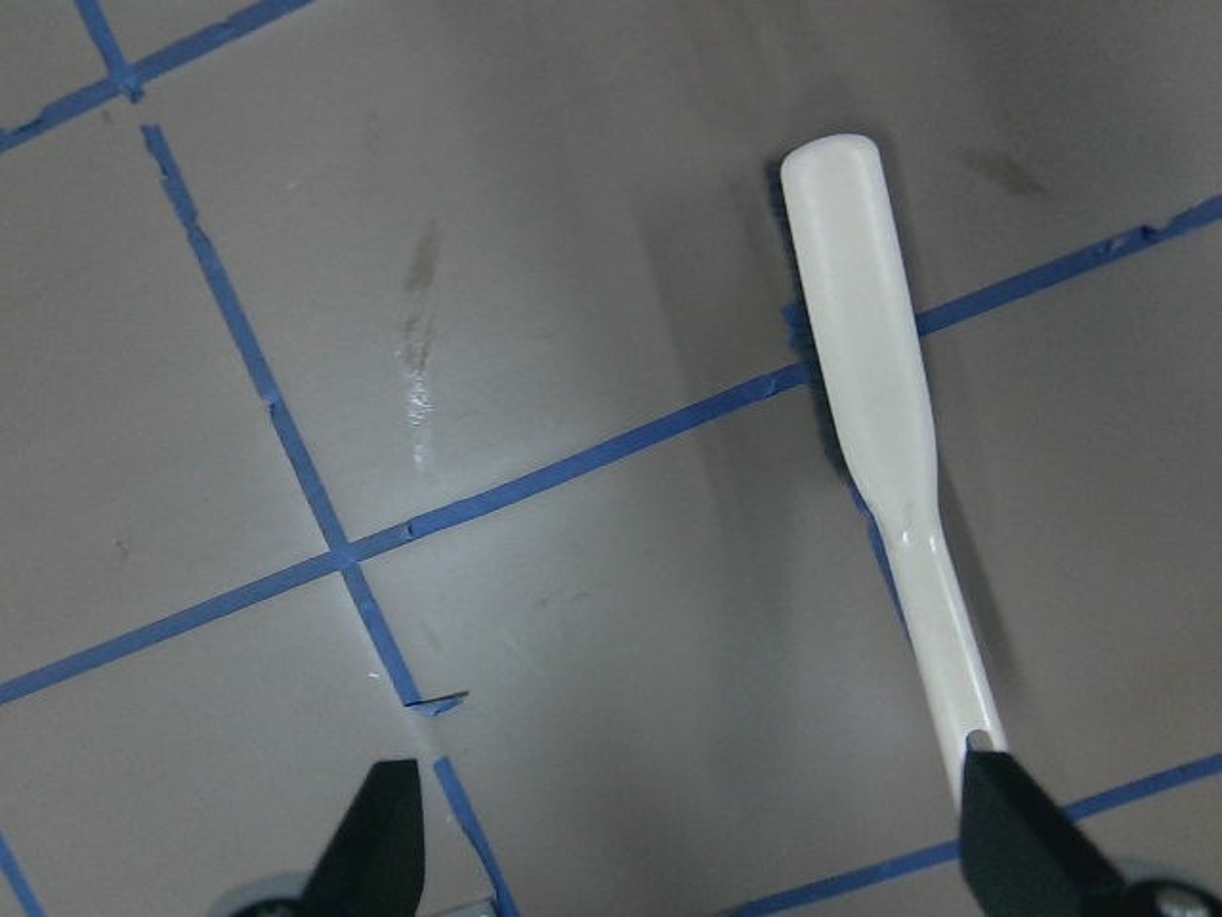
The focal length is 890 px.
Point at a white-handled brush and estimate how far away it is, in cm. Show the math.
Position in the image: (846, 247)
Endpoints: (853, 479), (936, 461)
Size in pixels = sqrt((936 - 853)**2 + (479 - 461)**2) = 85 px
Physical size ~ 3.5 cm
Depth = focal length * physical size / size in pixels = 890 * 3.5 / 85 = 36.6 cm
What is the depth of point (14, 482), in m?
0.432
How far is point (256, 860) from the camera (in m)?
0.456
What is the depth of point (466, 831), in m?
0.446
